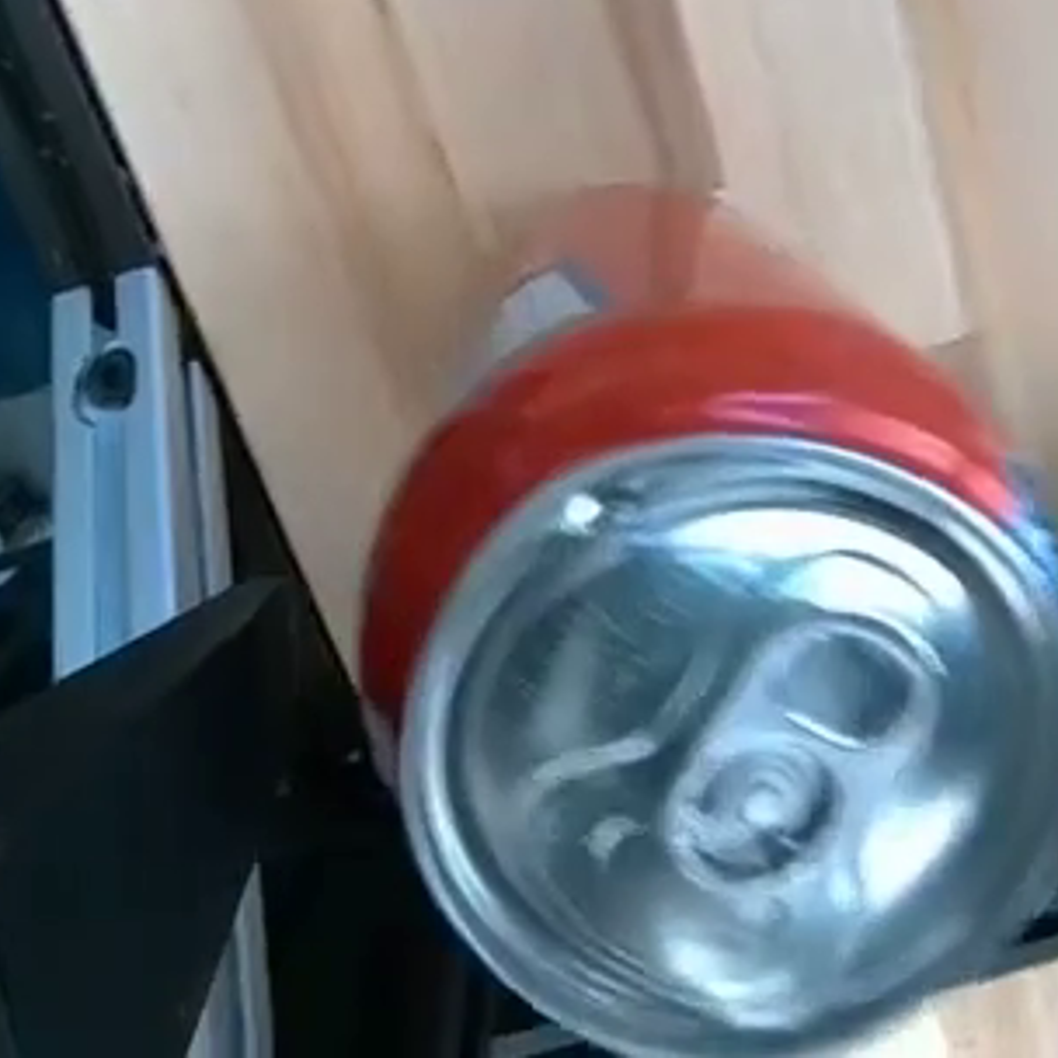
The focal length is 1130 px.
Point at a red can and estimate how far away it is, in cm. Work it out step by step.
Pixel: (722, 645)
Edges: (489, 960), (937, 370)
Size in the image = sqrt((937 - 489)**2 + (960 - 370)**2) = 741 px
Actual size ~ 6.0 cm
Depth = focal length * actual size / size in the image = 1130 * 6.0 / 741 = 9.1 cm
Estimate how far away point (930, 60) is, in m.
0.187
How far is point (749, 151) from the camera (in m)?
0.191
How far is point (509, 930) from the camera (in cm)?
9.0
